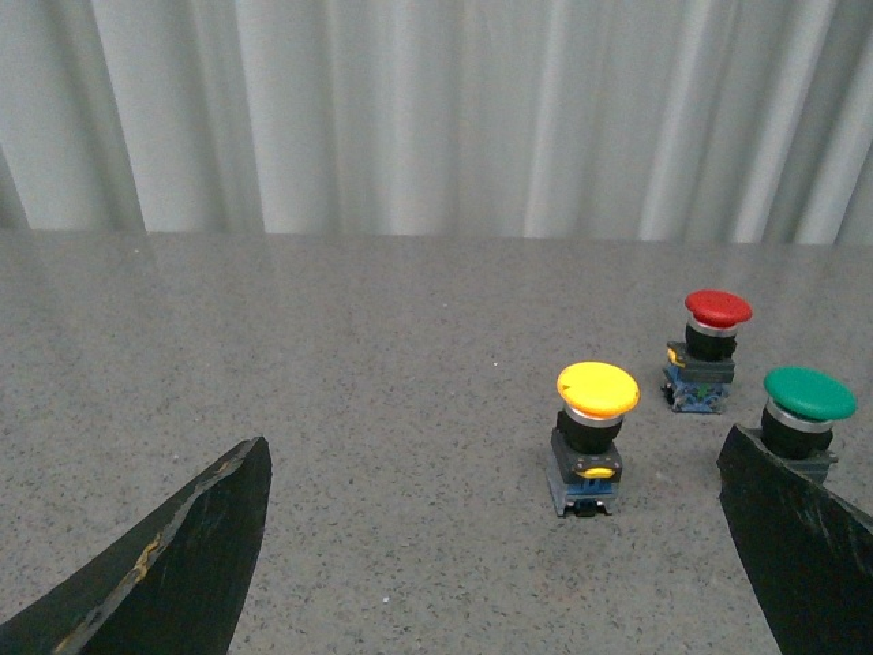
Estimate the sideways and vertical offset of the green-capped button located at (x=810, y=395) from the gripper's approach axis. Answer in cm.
It's 16cm right and 8cm down in the gripper's frame.
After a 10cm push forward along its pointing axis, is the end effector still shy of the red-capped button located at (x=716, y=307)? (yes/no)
Yes.
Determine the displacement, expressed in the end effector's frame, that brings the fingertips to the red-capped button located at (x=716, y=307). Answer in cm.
Using the gripper's own axes, the move from the fingertips to the red-capped button located at (x=716, y=307) is 16cm right, 8cm down and 21cm forward.
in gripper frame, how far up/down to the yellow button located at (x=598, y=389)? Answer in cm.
The up/down offset of the yellow button located at (x=598, y=389) from the tool axis, in the gripper's frame, is 8cm down.
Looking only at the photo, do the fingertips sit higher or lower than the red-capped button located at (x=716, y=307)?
The fingertips are lower in the photo.
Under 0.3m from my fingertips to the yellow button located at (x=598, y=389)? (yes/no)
Yes.
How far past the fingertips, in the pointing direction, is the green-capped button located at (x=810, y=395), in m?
0.12m ahead.
